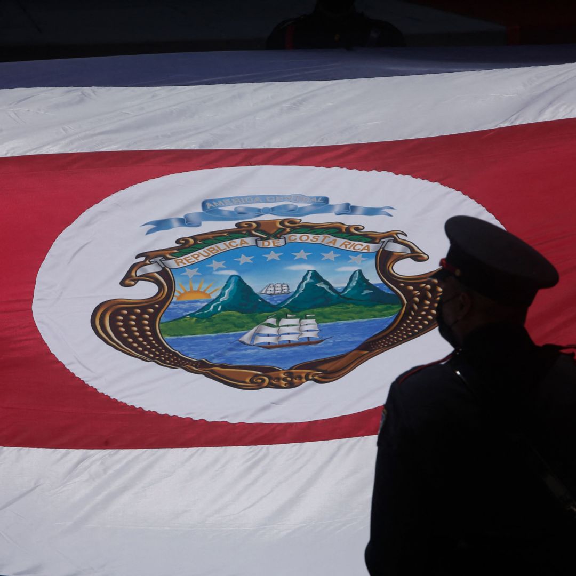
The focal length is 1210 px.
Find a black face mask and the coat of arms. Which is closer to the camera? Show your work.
Black face mask: at (445, 326), depth ≈ 293.9 cm
Coat of arms: at (273, 302), depth ≈ 427.2 cm
Compare the depths: 293.9 < 427.2
Closer: black face mask
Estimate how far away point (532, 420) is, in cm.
283.8
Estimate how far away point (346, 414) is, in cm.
389.4
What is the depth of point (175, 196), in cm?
470.4
